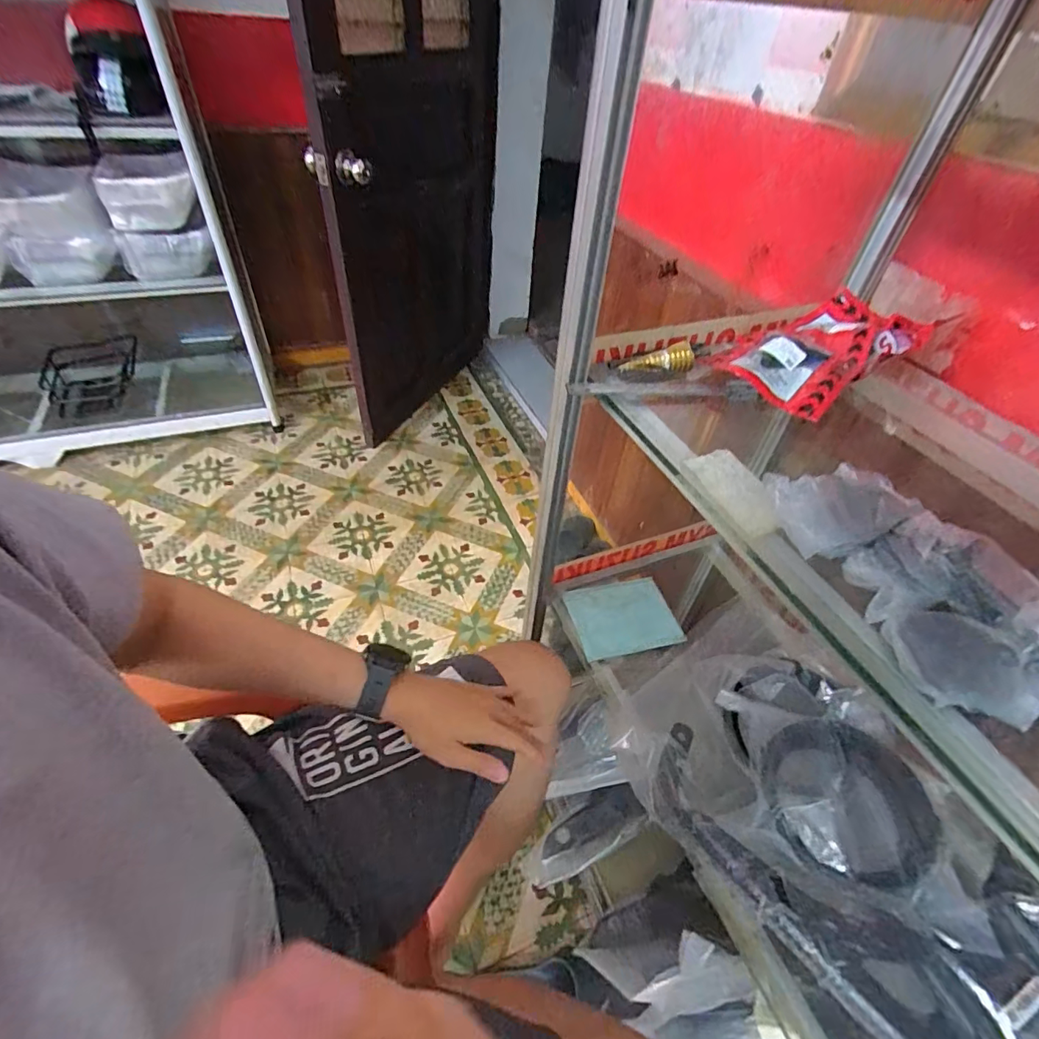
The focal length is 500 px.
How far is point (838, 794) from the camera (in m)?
0.493
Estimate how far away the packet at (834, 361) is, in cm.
52.2
